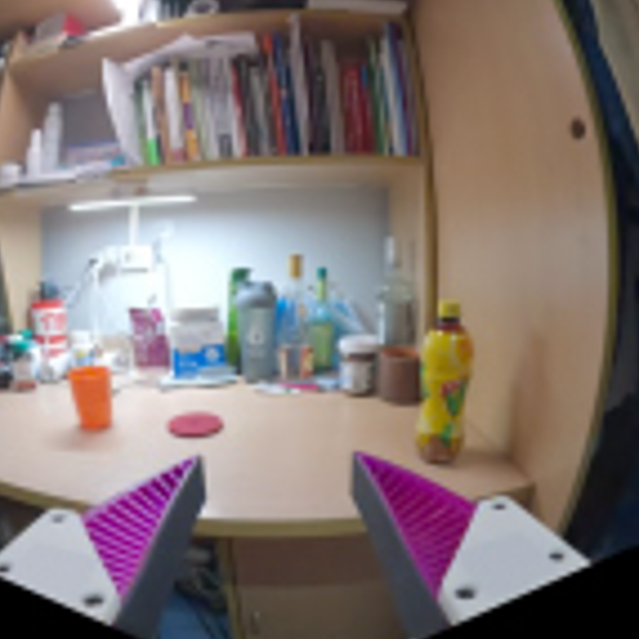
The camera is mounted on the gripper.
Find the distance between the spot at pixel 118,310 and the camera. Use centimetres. 107.7 cm
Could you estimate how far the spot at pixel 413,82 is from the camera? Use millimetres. 699 mm
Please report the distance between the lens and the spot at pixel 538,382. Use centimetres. 44.3 cm
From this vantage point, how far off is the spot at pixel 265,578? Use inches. 20.8 in
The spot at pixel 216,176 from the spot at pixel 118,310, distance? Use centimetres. 57.7 cm
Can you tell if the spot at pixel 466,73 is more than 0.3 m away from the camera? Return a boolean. true
